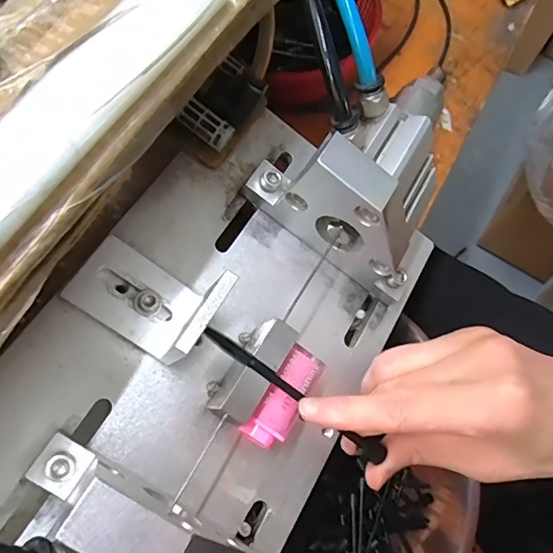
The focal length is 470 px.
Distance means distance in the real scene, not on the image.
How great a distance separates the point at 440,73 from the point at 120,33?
0.666 ft

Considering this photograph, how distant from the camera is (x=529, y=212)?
1.02 m

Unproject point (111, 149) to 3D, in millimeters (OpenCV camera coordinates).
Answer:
(-56, -43, 159)

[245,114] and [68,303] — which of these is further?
[245,114]

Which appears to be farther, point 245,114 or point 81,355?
point 245,114

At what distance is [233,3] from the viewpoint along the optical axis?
183 mm

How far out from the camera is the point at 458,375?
0.19 m

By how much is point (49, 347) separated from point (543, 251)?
44.00 inches

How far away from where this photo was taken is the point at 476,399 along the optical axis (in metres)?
0.18

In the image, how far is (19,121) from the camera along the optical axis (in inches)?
5.79

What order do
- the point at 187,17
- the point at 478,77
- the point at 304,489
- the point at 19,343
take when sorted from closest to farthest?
the point at 187,17 → the point at 19,343 → the point at 304,489 → the point at 478,77

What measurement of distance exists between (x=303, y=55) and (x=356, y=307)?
0.18 metres

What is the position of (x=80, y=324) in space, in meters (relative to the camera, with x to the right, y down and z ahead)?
(-0.091, 0.022, 0.217)

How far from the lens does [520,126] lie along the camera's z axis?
1248 millimetres

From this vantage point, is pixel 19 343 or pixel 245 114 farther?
pixel 245 114

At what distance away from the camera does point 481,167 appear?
1.23m

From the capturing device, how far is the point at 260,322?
24.9 centimetres

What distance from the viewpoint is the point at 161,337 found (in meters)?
0.23

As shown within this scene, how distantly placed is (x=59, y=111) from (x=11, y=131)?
0.02 m

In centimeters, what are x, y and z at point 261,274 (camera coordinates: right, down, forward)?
(-0.8, -0.1, 25.6)

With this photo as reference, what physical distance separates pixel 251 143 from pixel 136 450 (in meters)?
0.17

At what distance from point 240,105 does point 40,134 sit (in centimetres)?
13.6

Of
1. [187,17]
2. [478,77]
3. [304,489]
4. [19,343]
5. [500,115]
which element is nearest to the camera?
[187,17]
